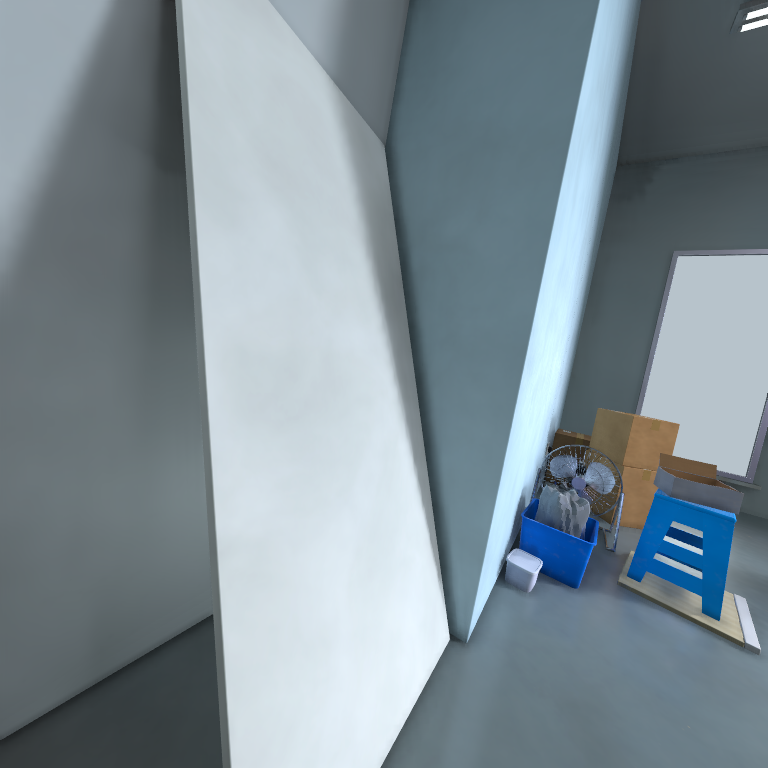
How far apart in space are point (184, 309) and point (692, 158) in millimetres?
4311

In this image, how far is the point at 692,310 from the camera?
112.78 inches

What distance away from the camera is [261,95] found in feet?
1.970

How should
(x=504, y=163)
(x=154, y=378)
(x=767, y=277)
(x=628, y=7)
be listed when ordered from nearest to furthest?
1. (x=154, y=378)
2. (x=504, y=163)
3. (x=628, y=7)
4. (x=767, y=277)

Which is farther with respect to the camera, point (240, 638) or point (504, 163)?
point (504, 163)

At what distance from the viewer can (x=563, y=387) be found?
2608 millimetres

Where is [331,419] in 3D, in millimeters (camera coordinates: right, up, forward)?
(-101, -68, 623)

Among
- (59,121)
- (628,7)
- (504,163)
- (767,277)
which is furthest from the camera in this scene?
(767,277)

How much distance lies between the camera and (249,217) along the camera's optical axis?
1.742 feet

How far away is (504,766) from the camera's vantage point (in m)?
0.627

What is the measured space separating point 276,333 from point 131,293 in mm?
283

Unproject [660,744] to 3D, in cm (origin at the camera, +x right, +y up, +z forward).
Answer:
(61.4, -80.1, 71.9)

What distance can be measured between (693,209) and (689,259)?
44.9cm

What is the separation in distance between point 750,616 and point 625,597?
460 millimetres

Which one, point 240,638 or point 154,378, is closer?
point 240,638

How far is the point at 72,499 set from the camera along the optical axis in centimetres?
56.1

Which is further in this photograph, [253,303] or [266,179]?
[266,179]

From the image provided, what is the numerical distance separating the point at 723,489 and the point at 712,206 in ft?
9.720

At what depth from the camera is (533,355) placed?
933 millimetres

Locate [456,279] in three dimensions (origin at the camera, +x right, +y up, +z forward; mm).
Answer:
(210, 302, 936)

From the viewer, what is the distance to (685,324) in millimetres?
2886

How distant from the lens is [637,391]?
3.061 metres

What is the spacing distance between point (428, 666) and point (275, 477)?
0.665m
